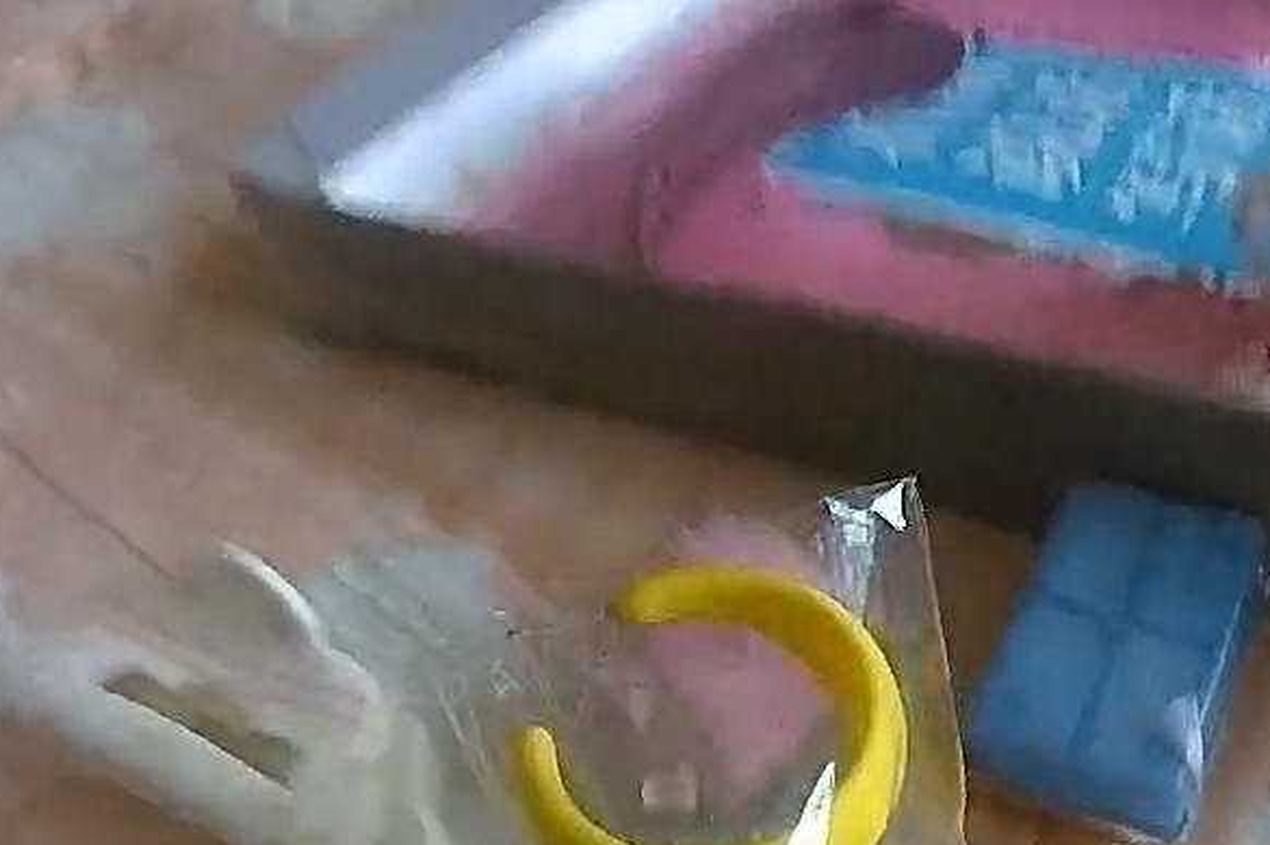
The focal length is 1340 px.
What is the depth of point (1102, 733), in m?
0.16
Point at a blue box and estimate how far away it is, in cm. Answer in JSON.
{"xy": [1110, 685], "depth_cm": 16.4}
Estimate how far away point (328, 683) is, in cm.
18.1
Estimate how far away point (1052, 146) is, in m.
0.27
